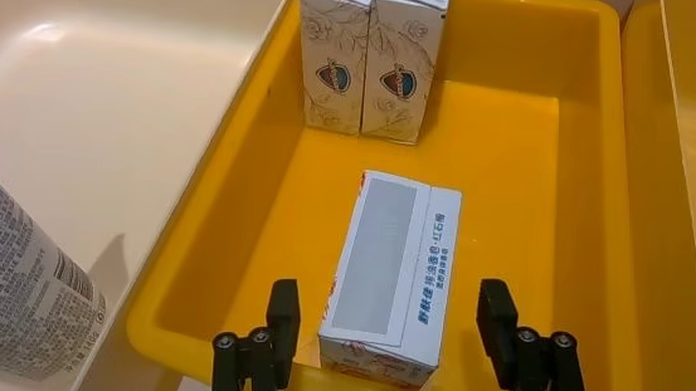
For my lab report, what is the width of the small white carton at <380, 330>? 3.4 centimetres, roughly.
